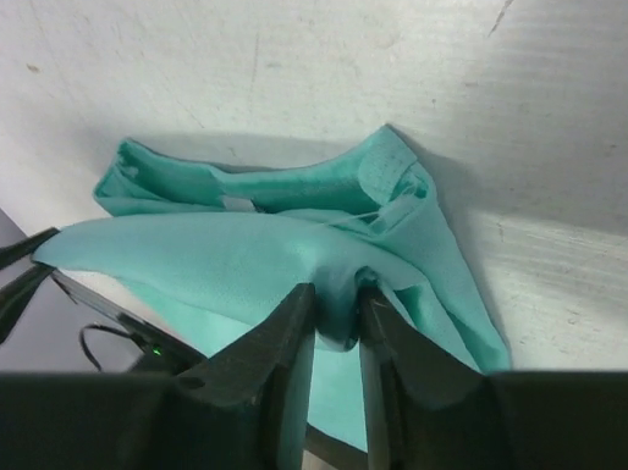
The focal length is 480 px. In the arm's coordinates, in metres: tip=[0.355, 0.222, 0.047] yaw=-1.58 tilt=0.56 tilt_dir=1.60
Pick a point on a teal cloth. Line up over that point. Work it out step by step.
Teal cloth: pixel (354, 220)
Where the gripper would land: (336, 294)
Error right in the picture ~ -0.008 m (measured parallel to the ground, though from here the point appears right of the landing spot)
Error up in the picture ~ 0.006 m
Picture right, in the arm's axes = (cos(yaw), sin(yaw)) = (cos(-1.58), sin(-1.58)) = (-0.009, -1.000)
Picture up, in the arm's axes = (-sin(yaw), cos(yaw)) = (1.000, -0.009)
Move = error right * picture right + error up * picture up = -0.008 * (-0.009, -1.000) + 0.006 * (1.000, -0.009) = (0.006, 0.008) m
Goal = tip + move = (0.355, 0.222) + (0.006, 0.008) = (0.361, 0.230) m
Distance to move = sqrt(0.006**2 + 0.008**2) = 0.010 m
Already lined up (within 0.02 m)? 0.010 < 0.02, so yes
